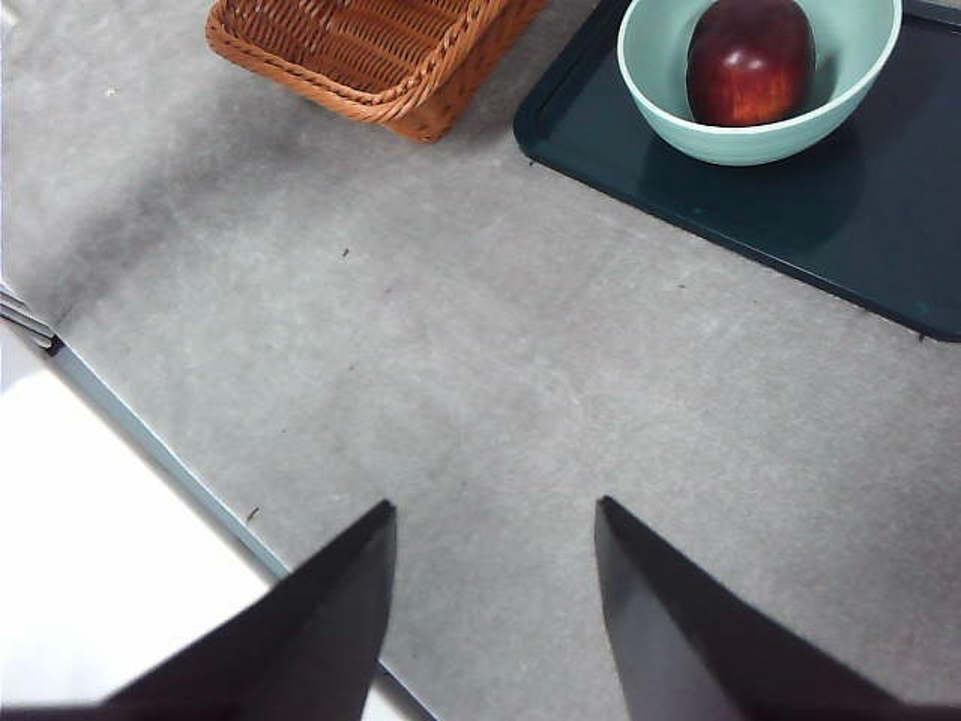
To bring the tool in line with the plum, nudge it right.
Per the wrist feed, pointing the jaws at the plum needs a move up.
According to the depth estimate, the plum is 11.9 inches from the camera.
